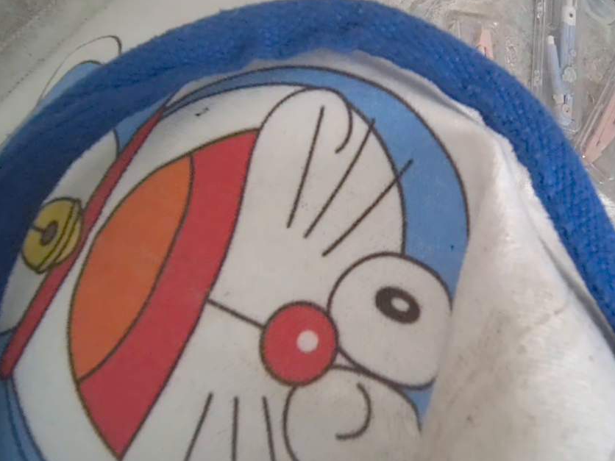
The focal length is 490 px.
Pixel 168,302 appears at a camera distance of 14.2 centimeters.
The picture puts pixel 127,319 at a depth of 14.4 centimeters.
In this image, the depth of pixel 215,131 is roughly 14.5 centimeters.
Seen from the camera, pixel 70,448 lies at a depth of 14.3 centimeters.
